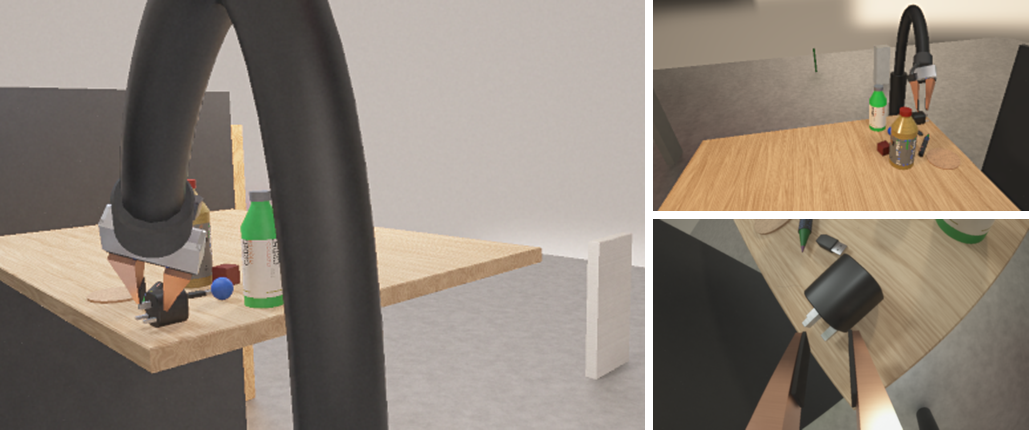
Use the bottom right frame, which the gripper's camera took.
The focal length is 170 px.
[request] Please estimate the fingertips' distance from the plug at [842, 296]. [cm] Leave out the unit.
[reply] 2.9
